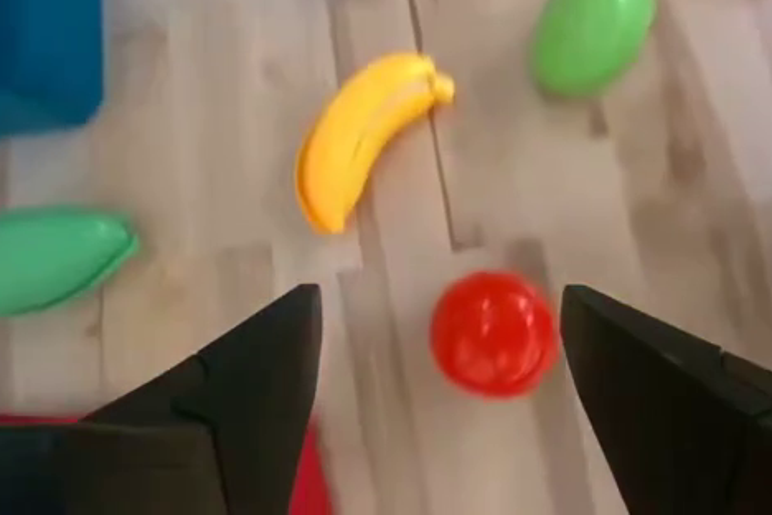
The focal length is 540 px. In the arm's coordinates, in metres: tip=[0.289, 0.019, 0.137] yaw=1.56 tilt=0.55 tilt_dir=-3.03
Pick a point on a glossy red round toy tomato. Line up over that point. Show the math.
Glossy red round toy tomato: at (494, 344)
Going straight down, the gripper lands at: (451, 314)
Gap right in the picture: about 0.018 m
Gap up in the picture: about -0.013 m
Picture right, in the arm's axes = (cos(yaw), sin(yaw)) = (cos(1.56), sin(1.56)) = (0.011, 1.000)
Picture up, in the arm's axes = (-sin(yaw), cos(yaw)) = (-1.000, 0.011)
Move = gap right * picture right + gap up * picture up = 0.018 * (0.011, 1.000) + (-0.013) * (-1.000, 0.011) = (0.013, 0.018) m
Target = tip + move = (0.289, 0.019) + (0.013, 0.018) = (0.302, 0.037) m
Distance to move = sqrt(0.013^2 + 0.018^2) = 0.022 m
Lined up before moving (within 0.02 m)? 0.022 >= 0.02, so no
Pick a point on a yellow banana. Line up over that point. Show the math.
Yellow banana: at (398, 86)
Going straight down, the gripper lands at: (451, 314)
Gap right in the picture: about -0.023 m
Gap up in the picture: about 0.102 m
Picture right, in the arm's axes = (cos(yaw), sin(yaw)) = (cos(1.56), sin(1.56)) = (0.011, 1.000)
Picture up, in the arm's axes = (-sin(yaw), cos(yaw)) = (-1.000, 0.011)
Move = gap right * picture right + gap up * picture up = -0.023 * (0.011, 1.000) + 0.102 * (-1.000, 0.011) = (-0.102, -0.022) m
Target = tip + move = (0.289, 0.019) + (-0.102, -0.022) = (0.187, -0.003) m
Distance to move = sqrt((-0.102)^2 + (-0.022)^2) = 0.104 m
Lined up before moving (within 0.02 m)? 0.104 >= 0.02, so no
